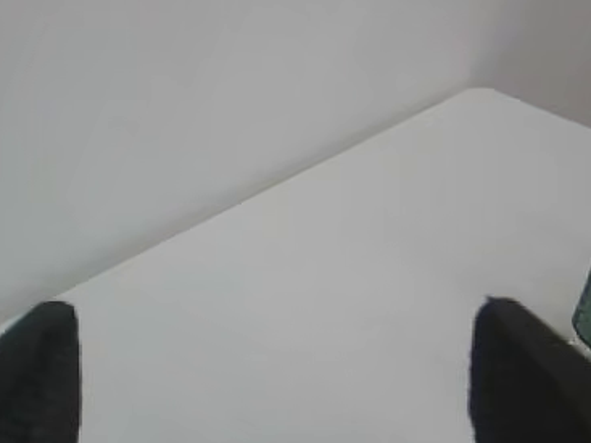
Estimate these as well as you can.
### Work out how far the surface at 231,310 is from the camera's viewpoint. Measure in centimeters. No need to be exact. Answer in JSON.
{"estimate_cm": 65}

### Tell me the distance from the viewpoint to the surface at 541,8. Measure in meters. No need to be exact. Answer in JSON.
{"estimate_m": 1.04}

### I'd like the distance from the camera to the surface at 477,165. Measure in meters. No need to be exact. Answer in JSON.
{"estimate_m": 0.86}

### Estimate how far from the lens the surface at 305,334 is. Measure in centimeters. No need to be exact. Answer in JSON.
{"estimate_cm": 63}

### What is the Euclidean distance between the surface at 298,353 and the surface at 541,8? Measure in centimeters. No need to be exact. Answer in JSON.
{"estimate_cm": 66}

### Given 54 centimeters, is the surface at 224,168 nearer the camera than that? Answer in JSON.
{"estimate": false}

